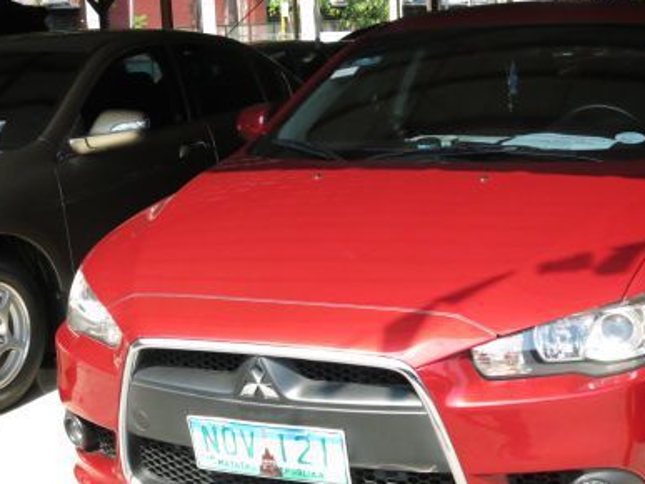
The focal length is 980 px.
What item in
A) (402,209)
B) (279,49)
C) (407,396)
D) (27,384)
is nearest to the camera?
(407,396)

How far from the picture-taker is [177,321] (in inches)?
104

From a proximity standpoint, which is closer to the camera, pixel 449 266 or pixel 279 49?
pixel 449 266

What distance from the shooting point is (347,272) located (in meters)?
2.66

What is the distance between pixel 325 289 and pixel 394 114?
1480 mm

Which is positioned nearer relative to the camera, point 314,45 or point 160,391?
point 160,391

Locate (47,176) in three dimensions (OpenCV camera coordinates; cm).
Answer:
(-124, -30, 458)

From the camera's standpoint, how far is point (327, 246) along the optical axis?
9.35ft

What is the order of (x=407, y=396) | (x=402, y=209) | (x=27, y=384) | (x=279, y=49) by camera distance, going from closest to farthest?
1. (x=407, y=396)
2. (x=402, y=209)
3. (x=27, y=384)
4. (x=279, y=49)

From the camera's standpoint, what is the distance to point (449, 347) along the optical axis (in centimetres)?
236

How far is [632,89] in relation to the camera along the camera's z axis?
3574mm

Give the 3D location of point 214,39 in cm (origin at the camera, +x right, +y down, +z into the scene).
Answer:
(-66, -124, 612)

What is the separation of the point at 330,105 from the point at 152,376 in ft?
5.70

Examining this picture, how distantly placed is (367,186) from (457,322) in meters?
0.98

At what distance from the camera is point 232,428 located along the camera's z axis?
8.38ft

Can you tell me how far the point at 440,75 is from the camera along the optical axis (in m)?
3.95

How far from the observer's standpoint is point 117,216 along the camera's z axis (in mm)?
4951

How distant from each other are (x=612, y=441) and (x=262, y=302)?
0.95 metres

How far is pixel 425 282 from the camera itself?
8.39 feet

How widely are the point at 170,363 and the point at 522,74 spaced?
73.6 inches

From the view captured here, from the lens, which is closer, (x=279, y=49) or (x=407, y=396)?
(x=407, y=396)

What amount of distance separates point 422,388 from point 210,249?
91cm

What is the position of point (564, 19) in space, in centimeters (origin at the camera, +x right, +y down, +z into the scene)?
(100, -92, 403)
